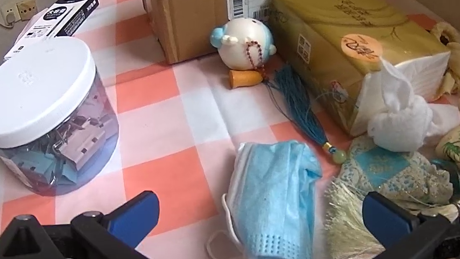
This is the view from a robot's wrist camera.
**Question:** Suppose the crumpled blue face mask were placed in the round white toy's spot. Would it appear larger in the camera image than it does now?
**Answer:** No.

**Question:** With a depth crop keeping only points closer than some threshold, which of the crumpled blue face mask or the round white toy could be kept while the other is removed?
**Answer:** The crumpled blue face mask.

**Question:** If each object's y is its pixel distance from the top edge of the image, which is nearer zero, the crumpled blue face mask or the round white toy?
**Answer:** The round white toy.

